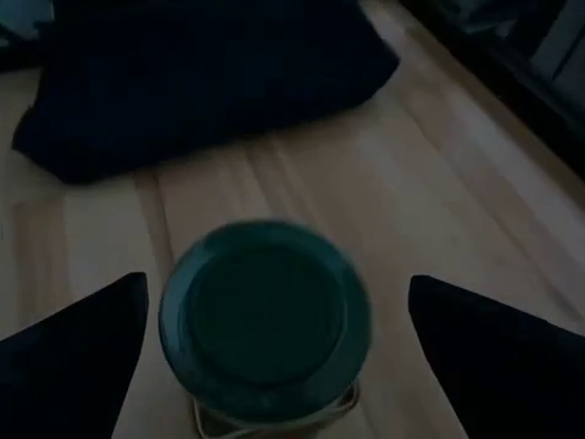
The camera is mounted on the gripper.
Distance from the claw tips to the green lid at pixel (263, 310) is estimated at 0.025 m.
